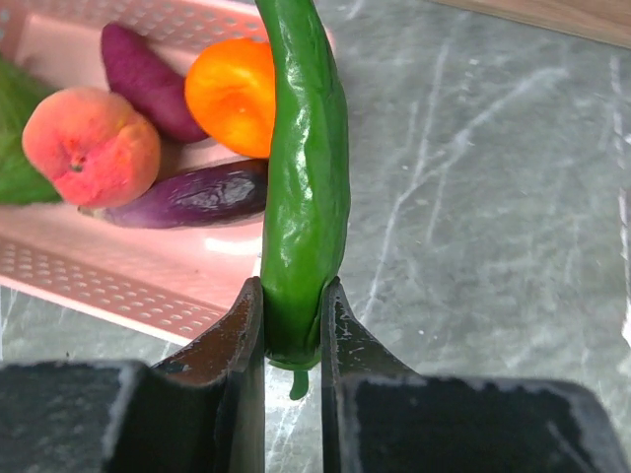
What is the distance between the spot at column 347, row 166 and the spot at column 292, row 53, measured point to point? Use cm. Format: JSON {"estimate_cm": 3.4}
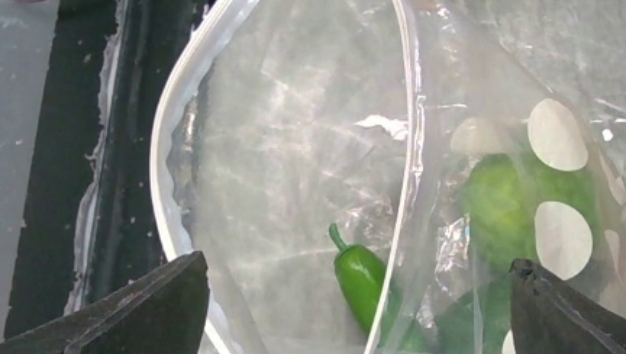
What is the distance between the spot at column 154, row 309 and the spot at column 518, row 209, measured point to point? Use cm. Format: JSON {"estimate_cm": 13.7}
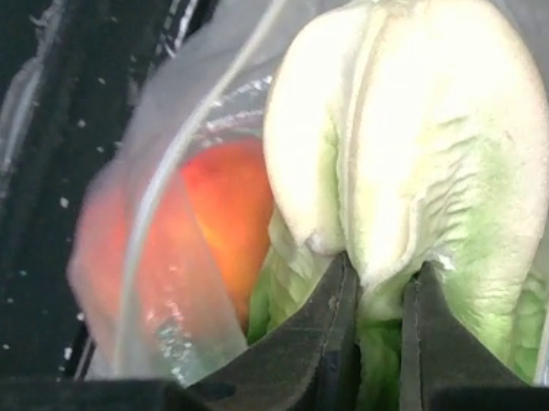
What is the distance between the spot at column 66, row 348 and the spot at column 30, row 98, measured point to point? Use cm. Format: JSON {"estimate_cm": 13.0}
